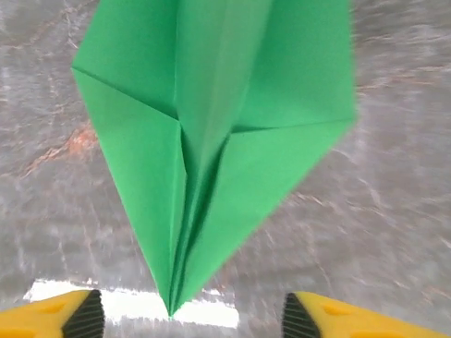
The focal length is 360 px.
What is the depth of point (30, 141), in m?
0.169
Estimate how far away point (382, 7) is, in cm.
15.9
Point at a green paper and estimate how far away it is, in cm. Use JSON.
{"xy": [213, 60], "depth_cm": 13.5}
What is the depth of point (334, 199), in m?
0.177
